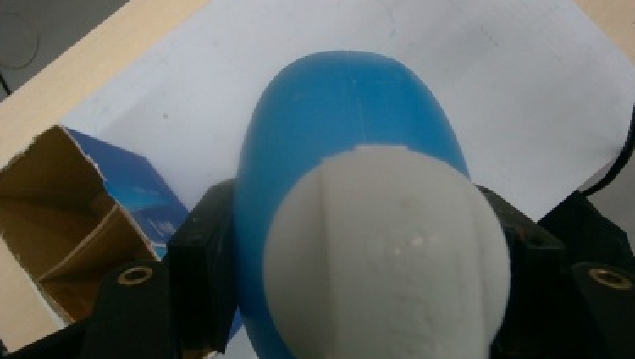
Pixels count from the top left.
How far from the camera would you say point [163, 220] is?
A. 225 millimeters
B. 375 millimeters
B
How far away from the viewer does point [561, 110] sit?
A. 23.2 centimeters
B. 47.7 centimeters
B
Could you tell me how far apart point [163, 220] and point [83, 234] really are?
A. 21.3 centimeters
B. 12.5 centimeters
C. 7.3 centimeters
B
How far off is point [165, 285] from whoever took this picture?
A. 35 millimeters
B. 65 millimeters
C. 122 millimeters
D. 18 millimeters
B
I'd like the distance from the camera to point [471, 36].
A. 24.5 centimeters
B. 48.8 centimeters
B
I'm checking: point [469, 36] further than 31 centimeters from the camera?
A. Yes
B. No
A
